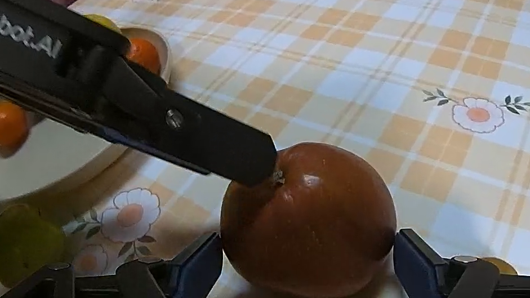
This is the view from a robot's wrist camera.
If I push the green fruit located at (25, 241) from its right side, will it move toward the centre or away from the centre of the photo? away from the centre
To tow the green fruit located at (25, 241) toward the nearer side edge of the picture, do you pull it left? yes
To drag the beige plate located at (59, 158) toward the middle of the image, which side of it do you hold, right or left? right
